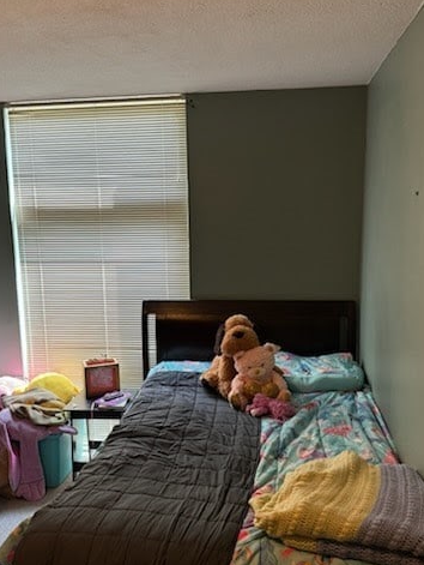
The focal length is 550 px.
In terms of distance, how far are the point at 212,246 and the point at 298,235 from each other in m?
0.53

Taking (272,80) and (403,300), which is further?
(272,80)

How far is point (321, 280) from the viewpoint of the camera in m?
3.34

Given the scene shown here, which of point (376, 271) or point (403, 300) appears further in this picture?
point (376, 271)

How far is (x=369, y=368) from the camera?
2.89 metres

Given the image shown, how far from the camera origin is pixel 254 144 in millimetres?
3316

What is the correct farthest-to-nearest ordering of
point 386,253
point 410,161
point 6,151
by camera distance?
point 6,151, point 386,253, point 410,161

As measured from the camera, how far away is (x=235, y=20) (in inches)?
81.3

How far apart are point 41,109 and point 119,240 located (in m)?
0.94

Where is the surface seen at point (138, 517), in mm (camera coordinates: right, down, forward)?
(-220, 702, 1614)

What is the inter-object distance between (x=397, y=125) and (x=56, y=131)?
2.13m

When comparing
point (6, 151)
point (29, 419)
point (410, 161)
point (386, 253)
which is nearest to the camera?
point (410, 161)

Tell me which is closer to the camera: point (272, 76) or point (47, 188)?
point (272, 76)

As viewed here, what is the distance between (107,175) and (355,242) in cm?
159

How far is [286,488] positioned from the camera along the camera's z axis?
1703 millimetres

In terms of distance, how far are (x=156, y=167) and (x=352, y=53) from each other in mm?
1383

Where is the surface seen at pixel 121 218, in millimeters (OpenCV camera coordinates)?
(-579, -405, 3515)

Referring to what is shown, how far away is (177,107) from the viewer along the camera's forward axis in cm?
337

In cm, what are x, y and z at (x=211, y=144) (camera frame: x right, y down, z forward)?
(0, -83, 335)

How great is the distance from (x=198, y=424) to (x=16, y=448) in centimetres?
114

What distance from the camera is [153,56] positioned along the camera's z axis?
253 centimetres

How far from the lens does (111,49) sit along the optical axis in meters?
2.40

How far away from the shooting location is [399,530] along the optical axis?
1439 mm
